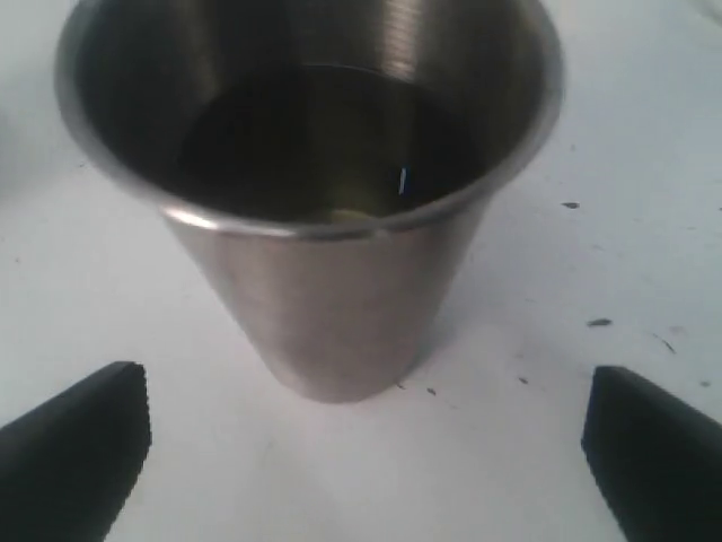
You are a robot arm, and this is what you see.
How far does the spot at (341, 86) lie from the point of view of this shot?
It's about 16.2cm away.
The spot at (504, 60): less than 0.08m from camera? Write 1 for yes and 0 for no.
0
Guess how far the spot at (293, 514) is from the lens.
The depth is 16.8cm.
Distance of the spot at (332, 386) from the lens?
It's about 16.7cm away.
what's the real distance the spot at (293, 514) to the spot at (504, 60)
Straight line: 13.9cm.
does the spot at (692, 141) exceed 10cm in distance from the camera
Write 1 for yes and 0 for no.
1
